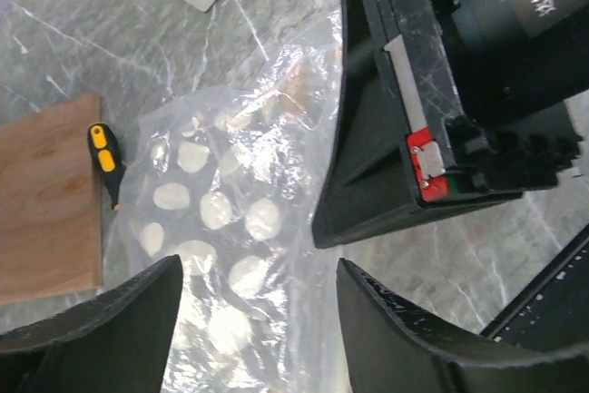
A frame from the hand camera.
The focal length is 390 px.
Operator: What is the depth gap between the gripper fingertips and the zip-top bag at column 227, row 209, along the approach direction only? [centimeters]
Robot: 14.4cm
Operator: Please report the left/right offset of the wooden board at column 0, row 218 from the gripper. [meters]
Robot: left 0.317m
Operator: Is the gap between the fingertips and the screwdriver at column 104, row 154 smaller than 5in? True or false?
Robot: false
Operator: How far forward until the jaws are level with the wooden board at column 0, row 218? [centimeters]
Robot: 20.4cm
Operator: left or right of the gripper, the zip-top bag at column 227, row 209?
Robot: left
